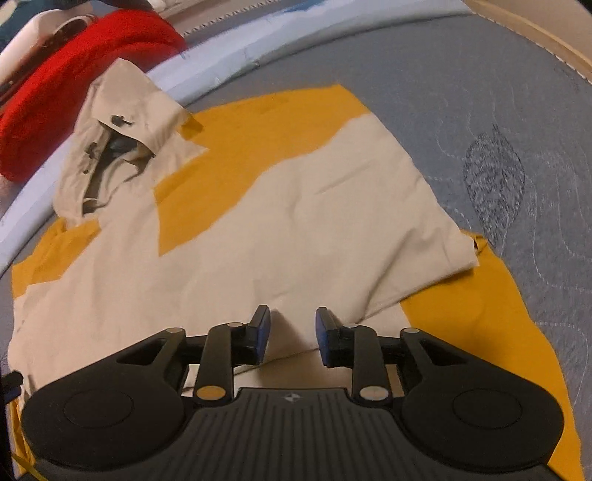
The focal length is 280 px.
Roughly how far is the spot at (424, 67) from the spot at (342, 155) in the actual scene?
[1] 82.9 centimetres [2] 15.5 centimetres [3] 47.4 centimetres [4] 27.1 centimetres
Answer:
[4] 27.1 centimetres
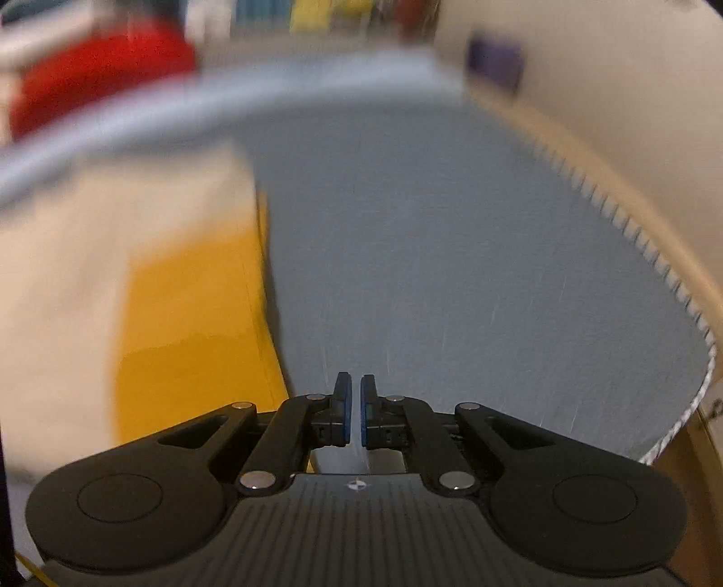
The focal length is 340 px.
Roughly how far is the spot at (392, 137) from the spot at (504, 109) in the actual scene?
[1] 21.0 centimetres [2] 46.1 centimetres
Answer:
[2] 46.1 centimetres
